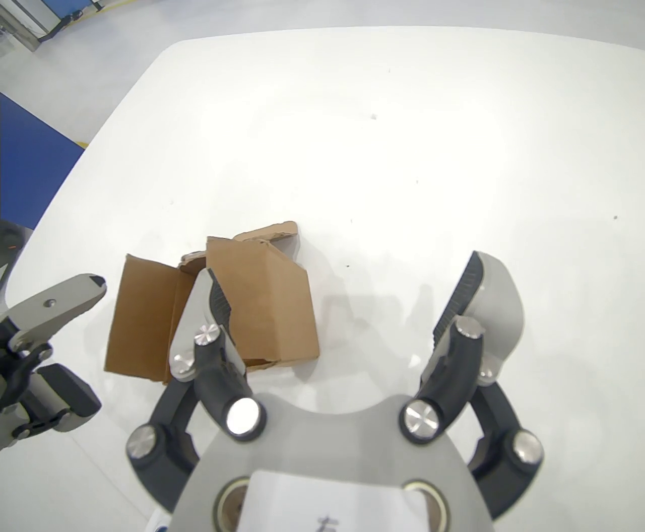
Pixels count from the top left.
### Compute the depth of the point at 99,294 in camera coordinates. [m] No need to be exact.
The camera is 0.14 metres from the point at 99,294.

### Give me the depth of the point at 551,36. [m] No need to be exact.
Approximately 0.28 metres.

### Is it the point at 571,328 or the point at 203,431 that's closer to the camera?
The point at 571,328 is the nearer one.

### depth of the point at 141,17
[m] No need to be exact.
2.55 metres.

